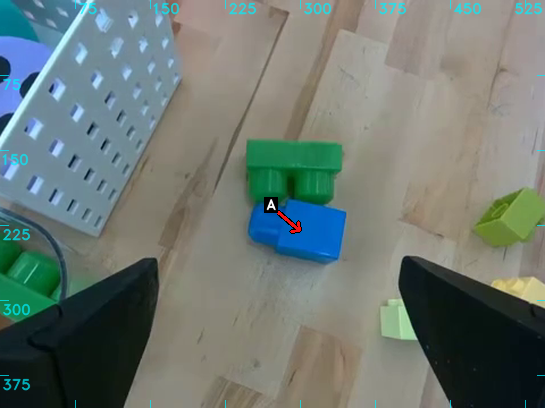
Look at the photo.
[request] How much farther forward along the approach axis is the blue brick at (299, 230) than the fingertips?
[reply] 11.4cm
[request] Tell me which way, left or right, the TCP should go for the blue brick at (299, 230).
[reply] right
